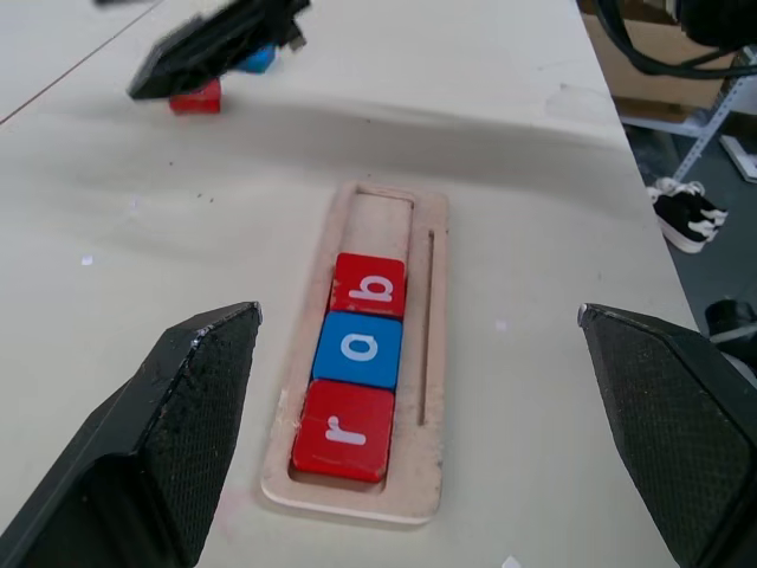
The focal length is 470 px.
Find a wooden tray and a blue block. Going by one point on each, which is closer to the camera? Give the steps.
Wooden tray: pixel (376, 221), depth ≈ 23.6 cm
Blue block: pixel (358, 348), depth ≈ 18.1 cm
Depths: 18.1 < 23.6
Closer: blue block
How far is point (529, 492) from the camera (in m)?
0.16
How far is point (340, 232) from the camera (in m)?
0.23
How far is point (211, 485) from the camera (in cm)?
7.5
